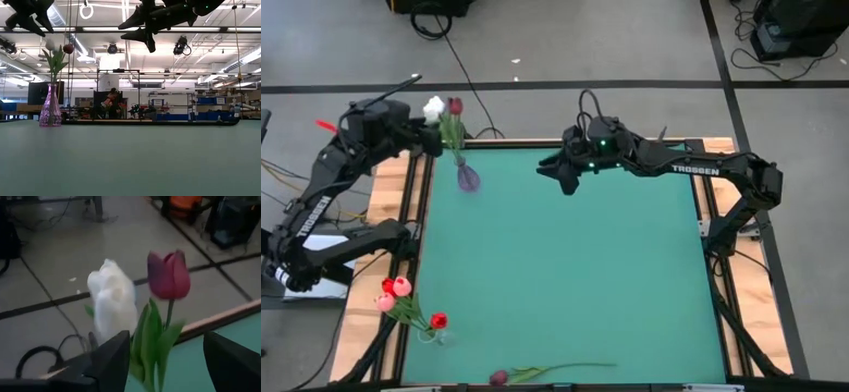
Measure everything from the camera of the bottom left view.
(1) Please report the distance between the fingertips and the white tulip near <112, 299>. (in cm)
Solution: About 4.8 centimetres.
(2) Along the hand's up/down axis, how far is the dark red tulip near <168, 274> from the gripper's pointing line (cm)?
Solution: Up 2.4 centimetres.
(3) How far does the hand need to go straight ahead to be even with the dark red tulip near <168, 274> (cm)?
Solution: About 7.0 centimetres.
